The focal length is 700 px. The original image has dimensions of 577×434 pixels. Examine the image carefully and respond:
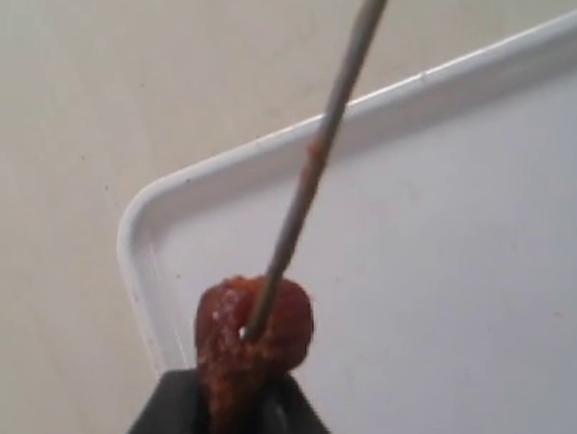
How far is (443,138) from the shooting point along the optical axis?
280 millimetres

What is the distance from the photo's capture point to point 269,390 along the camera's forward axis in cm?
10.7

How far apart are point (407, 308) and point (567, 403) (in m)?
0.065

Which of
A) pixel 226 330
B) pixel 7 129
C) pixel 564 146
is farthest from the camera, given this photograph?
pixel 7 129

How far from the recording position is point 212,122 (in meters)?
0.304

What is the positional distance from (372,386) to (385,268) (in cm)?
4.8

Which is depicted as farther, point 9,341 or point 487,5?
point 9,341

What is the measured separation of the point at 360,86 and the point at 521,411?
13.9 centimetres

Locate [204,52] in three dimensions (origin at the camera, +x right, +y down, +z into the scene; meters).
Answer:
(-0.037, -0.071, 0.305)

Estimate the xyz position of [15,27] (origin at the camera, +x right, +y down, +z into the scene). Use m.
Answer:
(-0.129, -0.089, 0.327)

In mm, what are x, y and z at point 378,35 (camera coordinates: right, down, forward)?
(35, -72, 287)

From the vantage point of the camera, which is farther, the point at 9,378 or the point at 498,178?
the point at 9,378

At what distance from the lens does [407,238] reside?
0.930ft

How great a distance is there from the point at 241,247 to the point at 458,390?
103 mm

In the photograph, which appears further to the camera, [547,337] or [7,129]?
[7,129]

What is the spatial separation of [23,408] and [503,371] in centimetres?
21.6

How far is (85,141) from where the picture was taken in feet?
1.046

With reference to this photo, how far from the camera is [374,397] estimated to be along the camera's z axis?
0.939 ft

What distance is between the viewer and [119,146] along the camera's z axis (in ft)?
1.032

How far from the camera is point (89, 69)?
0.318 meters

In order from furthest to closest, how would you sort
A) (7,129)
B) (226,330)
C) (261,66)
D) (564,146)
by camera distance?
1. (7,129)
2. (261,66)
3. (564,146)
4. (226,330)

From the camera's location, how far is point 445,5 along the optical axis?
28.1 centimetres
